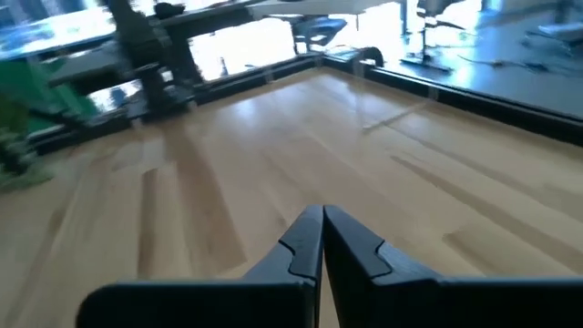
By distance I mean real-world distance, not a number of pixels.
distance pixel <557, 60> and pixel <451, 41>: 4.0 ft
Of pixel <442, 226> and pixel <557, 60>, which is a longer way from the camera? Pixel <557, 60>
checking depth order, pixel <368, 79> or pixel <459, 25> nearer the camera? Pixel <368, 79>
